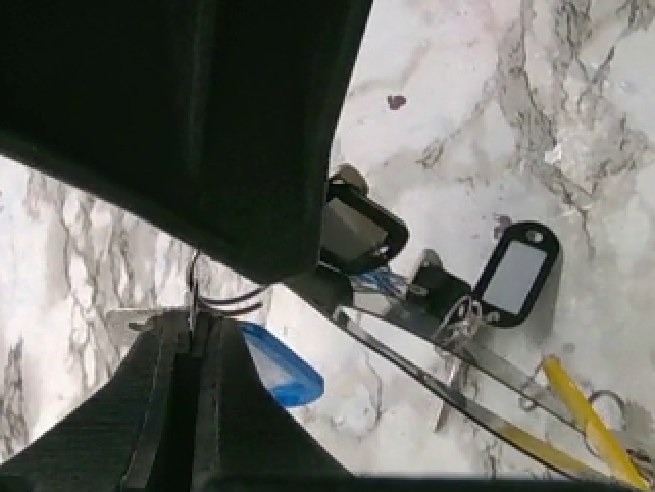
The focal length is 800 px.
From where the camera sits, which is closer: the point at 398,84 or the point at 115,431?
the point at 115,431

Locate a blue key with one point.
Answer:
(278, 368)

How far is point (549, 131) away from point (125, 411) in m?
0.271

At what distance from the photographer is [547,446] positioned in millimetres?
304

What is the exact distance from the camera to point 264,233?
13.5cm

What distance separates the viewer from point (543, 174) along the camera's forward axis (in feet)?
1.080

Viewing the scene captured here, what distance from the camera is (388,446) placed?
0.333m

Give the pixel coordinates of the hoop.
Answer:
(492, 421)

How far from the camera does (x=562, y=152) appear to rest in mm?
328

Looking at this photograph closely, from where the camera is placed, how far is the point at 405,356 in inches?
13.30

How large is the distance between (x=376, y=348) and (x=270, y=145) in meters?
0.224

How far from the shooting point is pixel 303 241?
14.2cm

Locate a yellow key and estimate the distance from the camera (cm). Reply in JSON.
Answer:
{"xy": [588, 421], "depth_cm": 29.0}

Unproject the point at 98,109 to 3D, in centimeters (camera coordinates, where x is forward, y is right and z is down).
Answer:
(10.5, -3.1, -1.8)

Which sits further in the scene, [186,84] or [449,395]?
[449,395]

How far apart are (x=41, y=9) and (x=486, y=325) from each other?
24.7 cm

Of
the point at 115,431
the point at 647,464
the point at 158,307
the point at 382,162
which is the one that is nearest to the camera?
the point at 115,431

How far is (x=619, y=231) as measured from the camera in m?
0.311

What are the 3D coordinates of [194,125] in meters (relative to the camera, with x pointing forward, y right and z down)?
(0.113, -0.019, -0.017)

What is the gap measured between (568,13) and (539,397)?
156 mm
